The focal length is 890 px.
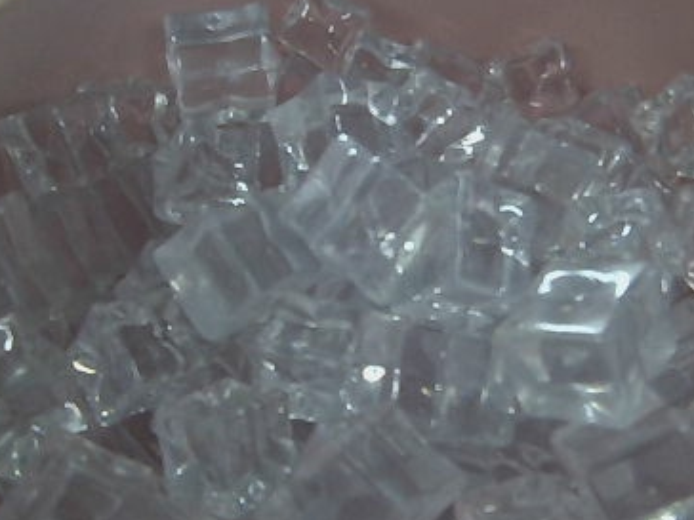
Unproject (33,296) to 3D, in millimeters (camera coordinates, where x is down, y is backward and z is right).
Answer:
(7, -169, -60)

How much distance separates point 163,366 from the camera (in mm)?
168

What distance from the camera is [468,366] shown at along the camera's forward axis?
0.162 meters

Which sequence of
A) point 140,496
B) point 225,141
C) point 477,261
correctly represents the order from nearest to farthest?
1. point 140,496
2. point 477,261
3. point 225,141

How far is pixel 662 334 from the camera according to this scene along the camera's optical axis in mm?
164

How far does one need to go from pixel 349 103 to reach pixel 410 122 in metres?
0.015

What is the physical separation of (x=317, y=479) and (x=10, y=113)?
0.352 ft

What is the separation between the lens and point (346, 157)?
17.3 cm

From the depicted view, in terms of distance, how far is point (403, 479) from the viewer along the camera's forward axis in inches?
5.84

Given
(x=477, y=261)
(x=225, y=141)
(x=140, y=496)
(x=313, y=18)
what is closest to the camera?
(x=140, y=496)

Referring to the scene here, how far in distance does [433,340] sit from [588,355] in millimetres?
27

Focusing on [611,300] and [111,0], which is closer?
[611,300]

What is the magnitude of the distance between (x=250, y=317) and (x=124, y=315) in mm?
24

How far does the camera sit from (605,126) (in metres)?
0.219

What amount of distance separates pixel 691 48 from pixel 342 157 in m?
0.097

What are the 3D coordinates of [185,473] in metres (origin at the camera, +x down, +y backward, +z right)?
(0.037, -0.152, -0.028)

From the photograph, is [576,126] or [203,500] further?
[576,126]

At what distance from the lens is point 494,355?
0.161m

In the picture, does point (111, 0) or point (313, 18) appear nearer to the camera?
point (111, 0)

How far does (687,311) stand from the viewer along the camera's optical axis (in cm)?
17.2

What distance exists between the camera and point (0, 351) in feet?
0.498

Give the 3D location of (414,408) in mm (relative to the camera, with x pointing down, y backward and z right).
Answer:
(27, -159, 12)

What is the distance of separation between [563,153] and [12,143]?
11.9 centimetres
